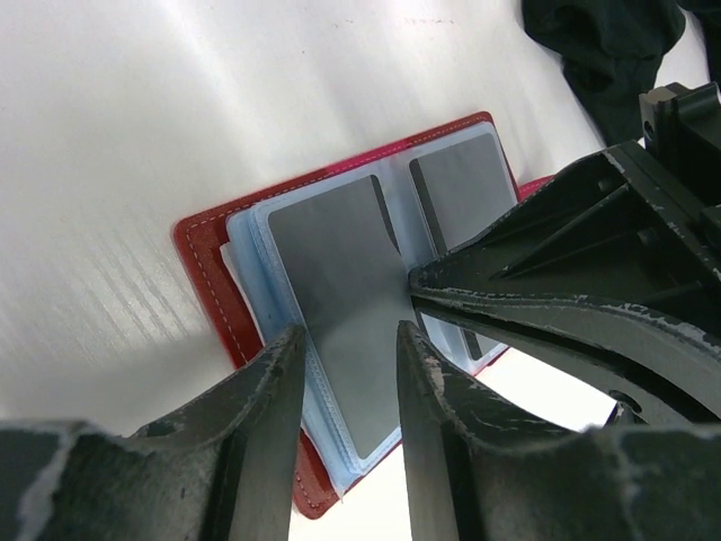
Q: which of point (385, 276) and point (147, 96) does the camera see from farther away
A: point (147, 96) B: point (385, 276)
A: B
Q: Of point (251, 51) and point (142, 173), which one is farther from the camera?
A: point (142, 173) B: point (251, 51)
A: B
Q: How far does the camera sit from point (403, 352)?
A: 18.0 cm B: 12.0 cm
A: B
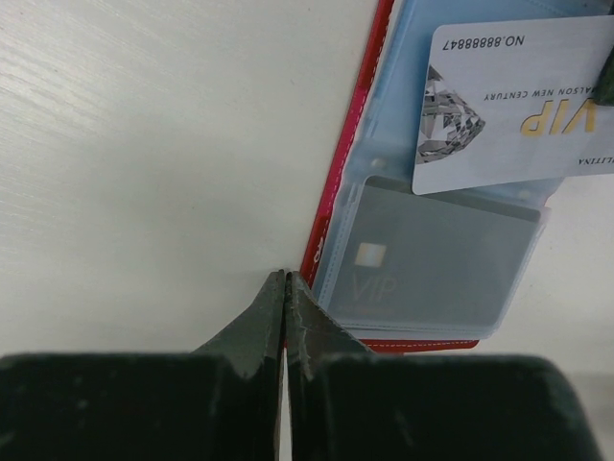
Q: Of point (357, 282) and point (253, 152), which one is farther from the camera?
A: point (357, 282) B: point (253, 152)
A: A
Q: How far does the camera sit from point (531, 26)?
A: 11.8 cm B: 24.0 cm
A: A
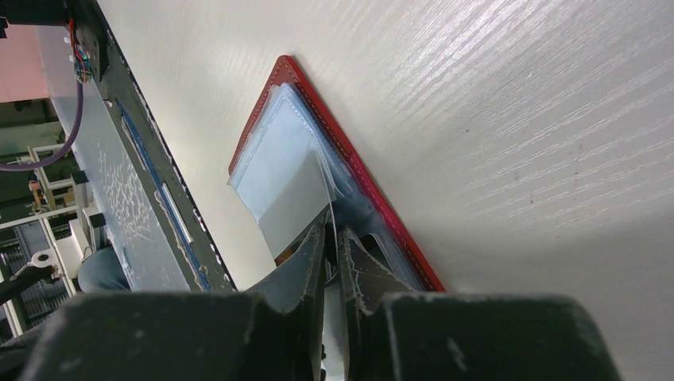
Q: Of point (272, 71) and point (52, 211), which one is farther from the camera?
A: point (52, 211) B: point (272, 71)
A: A
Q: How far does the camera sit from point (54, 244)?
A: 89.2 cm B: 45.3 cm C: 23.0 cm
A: A
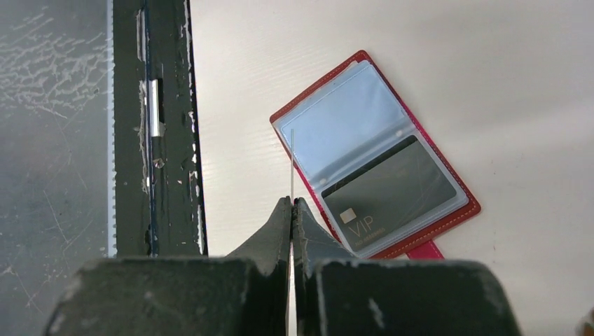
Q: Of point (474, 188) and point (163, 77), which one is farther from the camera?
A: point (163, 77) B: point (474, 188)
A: A
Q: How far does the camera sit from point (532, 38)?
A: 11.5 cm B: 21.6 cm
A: B
